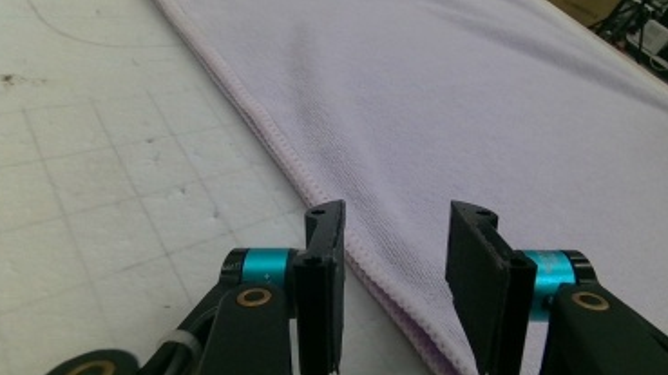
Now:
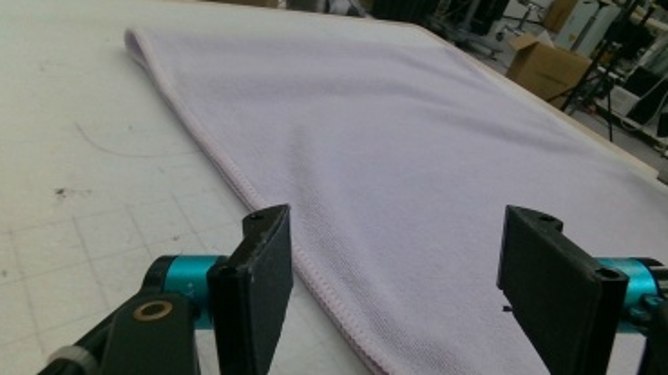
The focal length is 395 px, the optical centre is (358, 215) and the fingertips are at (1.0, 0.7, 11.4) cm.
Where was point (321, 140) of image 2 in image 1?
[326, 40]
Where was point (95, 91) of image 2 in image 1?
out of view
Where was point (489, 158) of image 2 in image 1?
[519, 75]
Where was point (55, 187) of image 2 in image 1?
[0, 73]
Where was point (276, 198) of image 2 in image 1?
[270, 100]
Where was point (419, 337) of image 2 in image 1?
[433, 264]
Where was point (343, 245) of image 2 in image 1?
[348, 156]
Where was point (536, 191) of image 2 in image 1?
[569, 115]
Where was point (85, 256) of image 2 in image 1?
[38, 154]
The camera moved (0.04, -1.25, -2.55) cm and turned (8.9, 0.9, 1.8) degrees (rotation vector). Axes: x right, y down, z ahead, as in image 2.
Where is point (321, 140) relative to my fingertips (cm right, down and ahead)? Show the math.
In image 1: (326, 40)
Lens distortion: small
With the camera's turn undone = (326, 40) rotated by (-8.9, -0.9, -1.8) degrees = (317, 110)
Shift in y = 110 - 140 = -30 px
Pixels from centre = 110 - 215 = -105 px
Depth = (focal length × move down - pixels from centre × move ahead) / shift = (395 × (-1.25) - (-105) × (-2.55)) / (-30) = (-493.75 - 267.75) / (-30) = -761.5 / (-30) = 25.4 cm
Right of the camera = (x - centre x) × depth / focal length = (321 - 358) × 25.4 / 395 = -2.4 cm
Down from the camera = (y - centre y) × depth / focal length = (140 - 215) × 25.4 / 395 = -4.8 cm
From the fingertips = (right, down, depth) - fingertips = (-2.4, -4.8, 25.4) - (1.0, 0.7, 11.4) = (-3.4, -5.5, 14.0) cm
Between the fingers? no
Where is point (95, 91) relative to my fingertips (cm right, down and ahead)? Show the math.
In image 1: out of view, so can't triangulate
Depth by eye ≈ 22.5 cm
Right of the camera ≈ -15.2 cm
Down from the camera ≈ -7.2 cm
From the fingertips = (right, down, depth) - fingertips = (-15.2, -7.2, 22.5) - (1.0, 0.7, 11.4) = (-16.2, -7.9, 11.1) cm
Between the fingers? no
